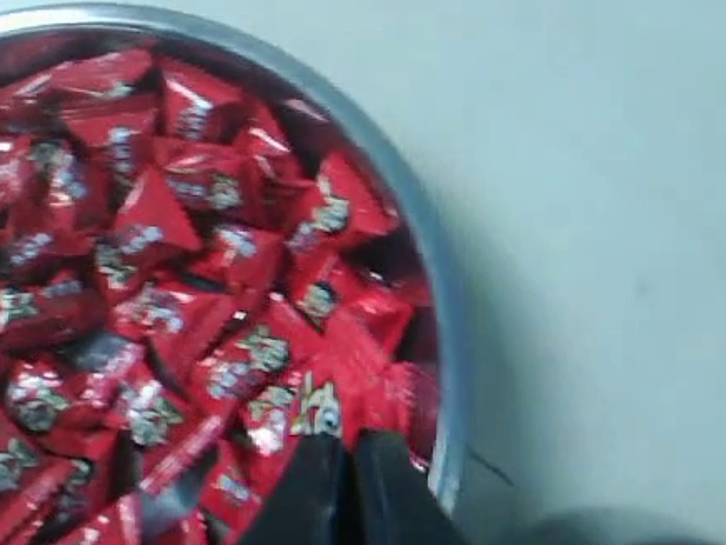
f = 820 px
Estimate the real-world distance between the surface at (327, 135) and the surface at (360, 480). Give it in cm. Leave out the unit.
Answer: 15.7
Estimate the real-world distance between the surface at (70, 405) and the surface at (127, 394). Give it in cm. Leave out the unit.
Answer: 1.6
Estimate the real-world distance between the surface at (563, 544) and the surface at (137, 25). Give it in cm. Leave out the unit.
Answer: 19.9
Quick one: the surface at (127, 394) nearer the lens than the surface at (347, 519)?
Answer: Nope
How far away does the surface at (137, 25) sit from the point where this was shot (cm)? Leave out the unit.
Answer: 24.6
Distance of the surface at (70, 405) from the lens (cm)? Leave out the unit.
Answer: 24.1
